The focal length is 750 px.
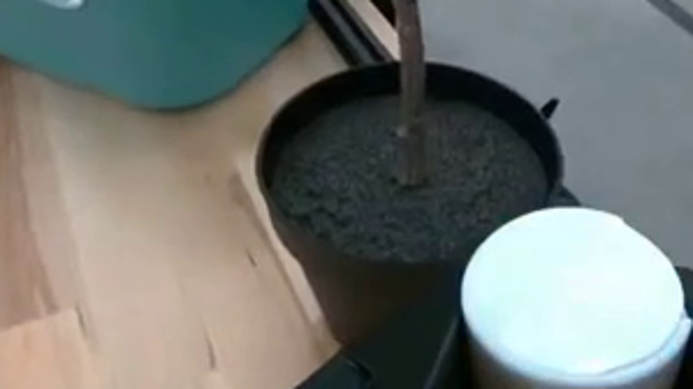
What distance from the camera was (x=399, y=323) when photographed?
8.5cm

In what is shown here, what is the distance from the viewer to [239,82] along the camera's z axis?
0.502 m

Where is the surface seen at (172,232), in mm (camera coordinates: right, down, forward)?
(-87, 19, 414)

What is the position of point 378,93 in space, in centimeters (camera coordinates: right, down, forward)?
(1.6, -4.6, 34.8)

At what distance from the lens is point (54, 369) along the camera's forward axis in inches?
14.18

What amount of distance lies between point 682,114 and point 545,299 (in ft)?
6.249

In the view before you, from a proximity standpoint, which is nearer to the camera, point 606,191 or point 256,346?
point 256,346

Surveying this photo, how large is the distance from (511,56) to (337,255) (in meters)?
1.809

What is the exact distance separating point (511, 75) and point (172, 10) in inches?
63.27

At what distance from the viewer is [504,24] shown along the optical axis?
2.103 m

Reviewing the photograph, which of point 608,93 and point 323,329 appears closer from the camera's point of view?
point 323,329

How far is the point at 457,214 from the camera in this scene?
0.973 feet

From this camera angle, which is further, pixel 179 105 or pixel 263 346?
pixel 179 105

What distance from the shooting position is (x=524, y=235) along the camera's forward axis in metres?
0.089

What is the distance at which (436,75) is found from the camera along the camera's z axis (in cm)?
34.4

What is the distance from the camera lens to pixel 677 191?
159.4 centimetres

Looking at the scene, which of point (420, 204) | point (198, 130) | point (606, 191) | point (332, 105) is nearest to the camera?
point (420, 204)

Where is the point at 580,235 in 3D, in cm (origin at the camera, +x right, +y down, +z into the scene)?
(2.8, 0.5, 8.8)

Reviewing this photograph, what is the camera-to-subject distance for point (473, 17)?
2.126 metres

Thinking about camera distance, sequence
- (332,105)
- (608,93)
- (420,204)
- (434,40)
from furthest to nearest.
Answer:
(434,40), (608,93), (332,105), (420,204)

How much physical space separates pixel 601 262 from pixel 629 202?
1.605m

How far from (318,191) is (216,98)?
0.668 ft

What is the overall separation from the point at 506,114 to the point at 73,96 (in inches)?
11.42
